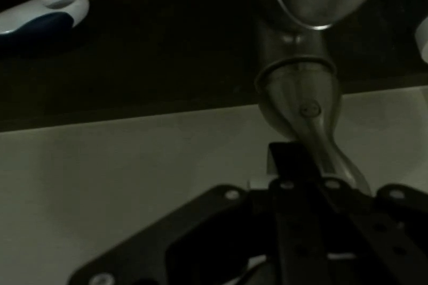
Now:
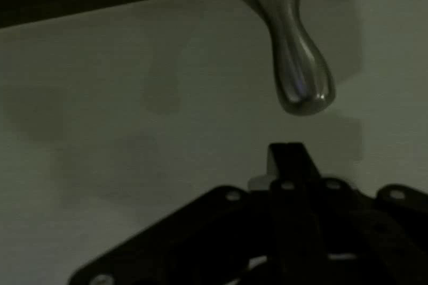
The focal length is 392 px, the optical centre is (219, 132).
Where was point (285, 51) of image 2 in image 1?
hidden
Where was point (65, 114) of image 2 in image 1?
[101, 211]
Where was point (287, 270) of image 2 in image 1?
on the gripper
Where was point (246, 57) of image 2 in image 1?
hidden
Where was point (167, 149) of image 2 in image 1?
hidden
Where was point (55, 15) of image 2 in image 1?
[107, 118]
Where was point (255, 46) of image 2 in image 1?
hidden
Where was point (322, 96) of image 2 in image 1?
hidden
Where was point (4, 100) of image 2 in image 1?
[48, 192]
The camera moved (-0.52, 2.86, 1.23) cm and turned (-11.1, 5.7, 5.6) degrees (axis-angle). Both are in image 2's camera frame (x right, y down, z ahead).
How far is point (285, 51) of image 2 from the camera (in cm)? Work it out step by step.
Match in image 1: hidden, so can't triangulate
Depth: about 18.7 cm
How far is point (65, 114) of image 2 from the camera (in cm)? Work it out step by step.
Match in image 1: (101, 211)
Lens distortion: small
Corrected for the turn = (101, 211) rotated by (11.1, -5.7, -5.6) degrees = (65, 149)
Parallax in y = 149 - 114 = 35 px
Pixels from centre = 149 - 132 = 17 px
Depth = (focal length * move down - pixels from centre * move ahead) / parallax = (392 * 2.86 - 17 * 1.23) / 35 = (1121.12 - 20.91) / 35 = 1100.21 / 35 = 31.4 cm
